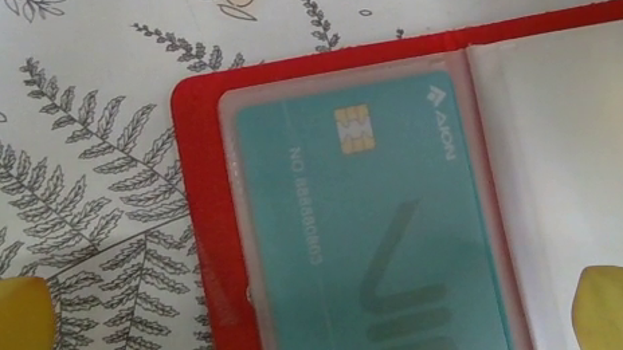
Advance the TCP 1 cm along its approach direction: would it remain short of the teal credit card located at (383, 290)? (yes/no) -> Yes
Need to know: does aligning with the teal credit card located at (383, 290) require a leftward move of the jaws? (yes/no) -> No
